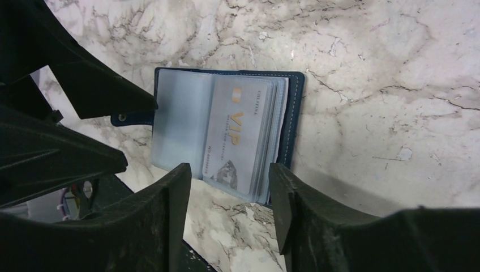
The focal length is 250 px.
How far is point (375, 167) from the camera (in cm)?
14.9
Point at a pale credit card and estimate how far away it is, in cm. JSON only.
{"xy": [237, 110], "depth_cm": 19.6}
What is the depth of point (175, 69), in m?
0.231
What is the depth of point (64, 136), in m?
0.137
